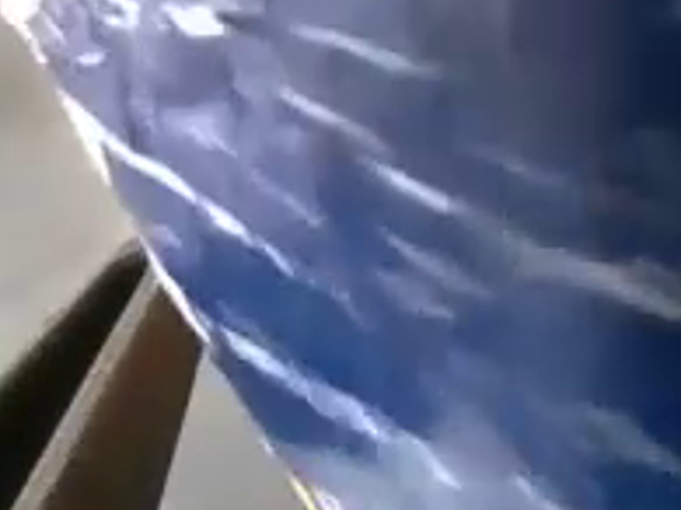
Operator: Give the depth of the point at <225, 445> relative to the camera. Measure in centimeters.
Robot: About 22.8 centimeters.
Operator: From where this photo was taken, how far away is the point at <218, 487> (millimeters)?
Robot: About 221 millimeters.
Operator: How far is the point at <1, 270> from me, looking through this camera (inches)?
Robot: About 10.3 inches.
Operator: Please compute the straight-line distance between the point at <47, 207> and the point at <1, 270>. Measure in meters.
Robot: About 0.019 meters.
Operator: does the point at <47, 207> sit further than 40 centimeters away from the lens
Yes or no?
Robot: No.
